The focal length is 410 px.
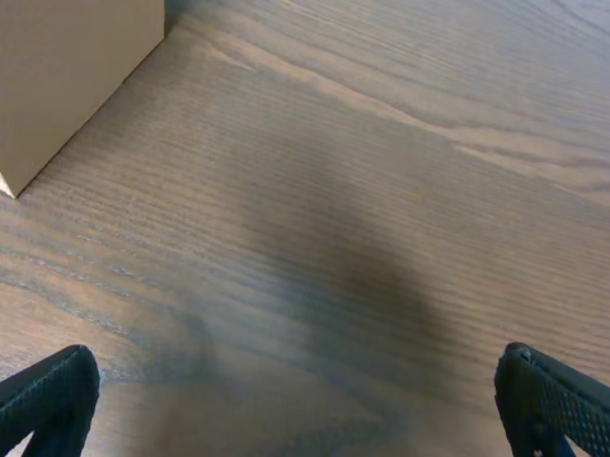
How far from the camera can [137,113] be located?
217 mm

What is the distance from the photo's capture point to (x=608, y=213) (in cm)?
29.1

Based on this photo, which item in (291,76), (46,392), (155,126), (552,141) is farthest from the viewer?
(552,141)

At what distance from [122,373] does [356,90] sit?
0.716 feet

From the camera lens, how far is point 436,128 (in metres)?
0.281

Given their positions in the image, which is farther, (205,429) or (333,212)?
(333,212)

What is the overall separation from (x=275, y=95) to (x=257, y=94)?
1.1 cm

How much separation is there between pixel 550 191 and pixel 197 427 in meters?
0.266

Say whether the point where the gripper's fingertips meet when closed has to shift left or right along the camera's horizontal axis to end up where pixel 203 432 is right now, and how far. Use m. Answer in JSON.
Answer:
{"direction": "left", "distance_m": 0.036}

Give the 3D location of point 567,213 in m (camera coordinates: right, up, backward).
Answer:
(0.175, 0.010, -0.278)

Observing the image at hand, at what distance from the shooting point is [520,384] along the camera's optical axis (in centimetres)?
8.4

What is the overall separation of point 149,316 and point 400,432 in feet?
0.388

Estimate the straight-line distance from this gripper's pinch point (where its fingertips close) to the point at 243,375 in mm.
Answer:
83

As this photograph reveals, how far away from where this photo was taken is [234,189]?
0.696 ft

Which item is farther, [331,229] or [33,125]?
[331,229]

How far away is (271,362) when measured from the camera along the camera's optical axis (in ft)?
0.578

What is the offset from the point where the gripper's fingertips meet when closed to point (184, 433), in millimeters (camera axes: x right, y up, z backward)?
(-42, -43, -59)

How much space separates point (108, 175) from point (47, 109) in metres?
0.038

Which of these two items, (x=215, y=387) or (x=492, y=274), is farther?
(x=492, y=274)

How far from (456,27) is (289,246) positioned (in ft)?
0.898

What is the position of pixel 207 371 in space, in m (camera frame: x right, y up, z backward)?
(-0.040, -0.058, -0.167)

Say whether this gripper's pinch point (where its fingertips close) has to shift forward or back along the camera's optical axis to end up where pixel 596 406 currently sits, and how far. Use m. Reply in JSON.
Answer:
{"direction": "back", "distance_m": 0.028}

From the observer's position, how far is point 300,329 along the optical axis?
7.37 inches

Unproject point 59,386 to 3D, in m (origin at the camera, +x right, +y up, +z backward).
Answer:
(-0.051, -0.033, -0.083)

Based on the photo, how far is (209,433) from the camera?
0.157 m

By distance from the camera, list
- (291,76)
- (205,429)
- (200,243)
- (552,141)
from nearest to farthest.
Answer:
(205,429) < (200,243) < (291,76) < (552,141)

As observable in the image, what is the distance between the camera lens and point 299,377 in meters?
0.177
